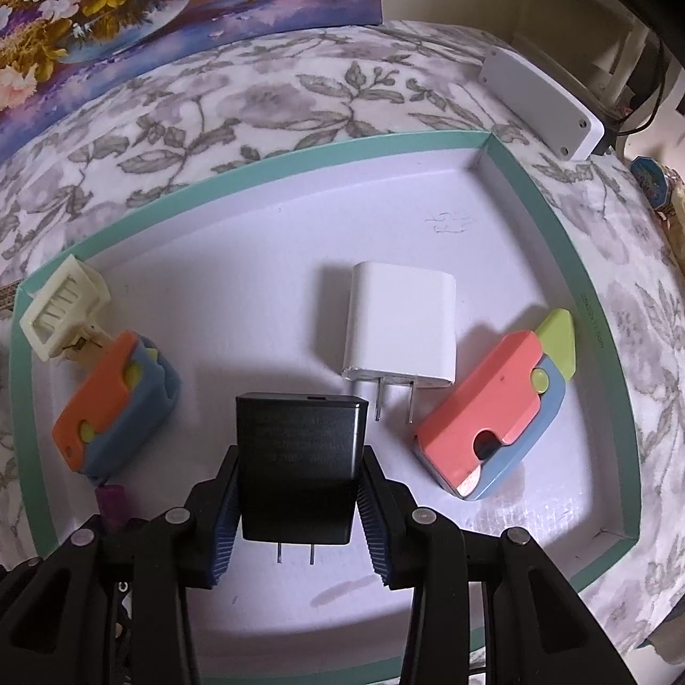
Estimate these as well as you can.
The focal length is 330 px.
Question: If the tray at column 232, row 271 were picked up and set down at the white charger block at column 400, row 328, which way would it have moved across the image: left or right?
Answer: right

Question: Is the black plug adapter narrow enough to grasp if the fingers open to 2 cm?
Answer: no

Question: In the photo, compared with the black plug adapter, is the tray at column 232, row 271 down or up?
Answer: up

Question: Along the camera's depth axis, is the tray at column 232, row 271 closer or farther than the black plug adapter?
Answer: farther

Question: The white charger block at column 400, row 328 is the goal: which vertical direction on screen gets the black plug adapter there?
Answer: up

